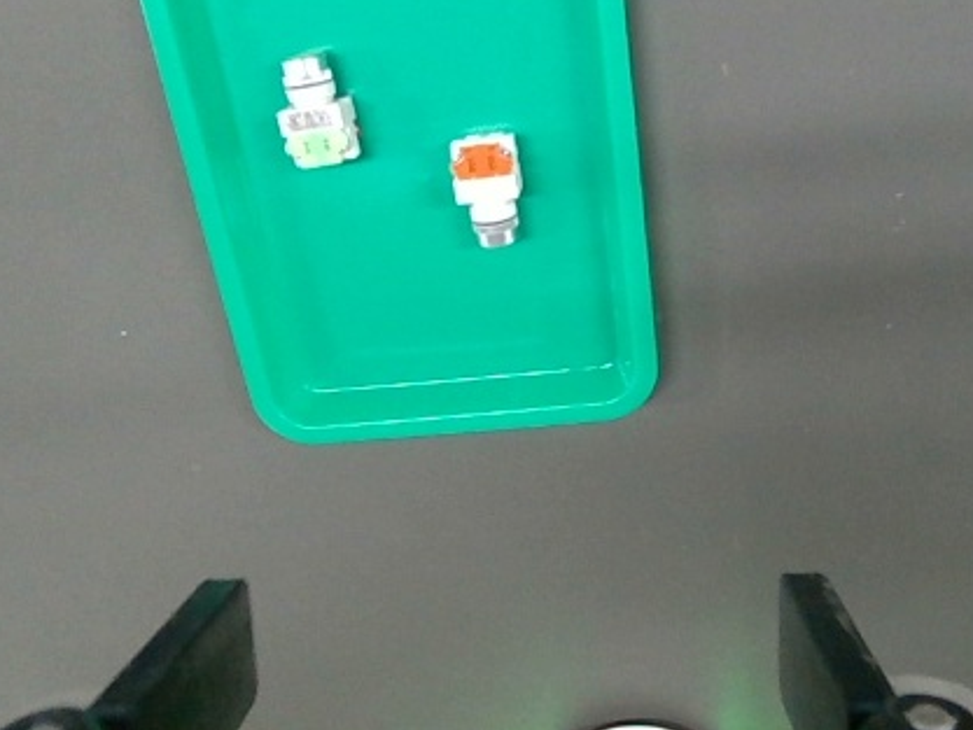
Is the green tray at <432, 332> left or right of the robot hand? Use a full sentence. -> Measured against the claw, the green tray at <432, 332> lies left.
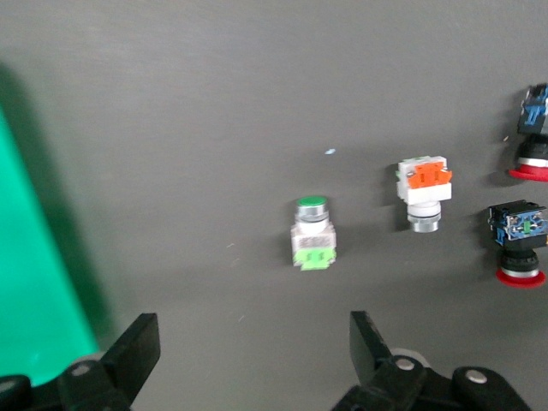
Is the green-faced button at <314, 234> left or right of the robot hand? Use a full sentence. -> Measured against the claw, the green-faced button at <314, 234> lies right.
